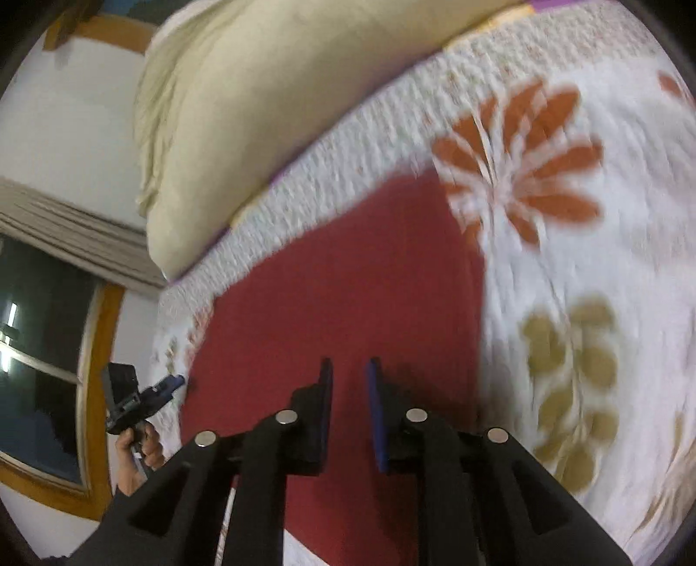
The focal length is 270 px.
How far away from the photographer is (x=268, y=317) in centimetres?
31.3

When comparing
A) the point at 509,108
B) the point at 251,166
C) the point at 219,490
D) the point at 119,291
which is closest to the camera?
the point at 219,490

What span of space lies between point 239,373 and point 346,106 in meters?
0.421

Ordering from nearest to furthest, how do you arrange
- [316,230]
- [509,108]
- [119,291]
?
[509,108]
[316,230]
[119,291]

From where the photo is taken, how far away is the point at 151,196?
0.626 m

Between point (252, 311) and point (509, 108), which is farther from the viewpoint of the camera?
point (252, 311)

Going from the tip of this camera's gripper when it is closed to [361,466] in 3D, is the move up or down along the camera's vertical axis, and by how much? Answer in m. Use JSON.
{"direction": "down", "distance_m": 0.078}

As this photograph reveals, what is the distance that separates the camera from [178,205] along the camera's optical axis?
0.531 metres

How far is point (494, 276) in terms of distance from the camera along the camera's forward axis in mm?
141

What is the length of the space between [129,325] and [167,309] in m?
0.696

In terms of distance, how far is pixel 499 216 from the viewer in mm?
146

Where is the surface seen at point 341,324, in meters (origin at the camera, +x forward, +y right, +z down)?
(0.220, -0.005, 0.023)

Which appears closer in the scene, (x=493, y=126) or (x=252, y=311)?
(x=493, y=126)

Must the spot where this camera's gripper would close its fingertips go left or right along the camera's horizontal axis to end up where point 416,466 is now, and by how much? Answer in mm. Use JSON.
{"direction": "right", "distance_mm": 20}

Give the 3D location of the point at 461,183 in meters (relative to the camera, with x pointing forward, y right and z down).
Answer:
(0.177, 0.087, -0.086)

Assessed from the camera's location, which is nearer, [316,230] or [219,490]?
[219,490]

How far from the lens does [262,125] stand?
354 mm

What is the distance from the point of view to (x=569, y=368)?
90mm

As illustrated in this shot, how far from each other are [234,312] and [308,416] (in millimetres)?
357

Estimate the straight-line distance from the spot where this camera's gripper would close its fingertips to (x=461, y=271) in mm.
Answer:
93

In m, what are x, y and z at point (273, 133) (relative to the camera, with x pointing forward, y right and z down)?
(0.372, -0.122, -0.271)

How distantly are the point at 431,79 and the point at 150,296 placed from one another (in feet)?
5.298

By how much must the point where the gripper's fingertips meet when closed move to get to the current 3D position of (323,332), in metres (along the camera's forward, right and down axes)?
(0.102, -0.022, -0.005)

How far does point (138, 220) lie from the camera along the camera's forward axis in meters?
1.140

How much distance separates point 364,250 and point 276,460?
19.4 centimetres

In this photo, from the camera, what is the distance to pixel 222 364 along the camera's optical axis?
36.8cm

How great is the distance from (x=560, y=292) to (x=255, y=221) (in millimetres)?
480
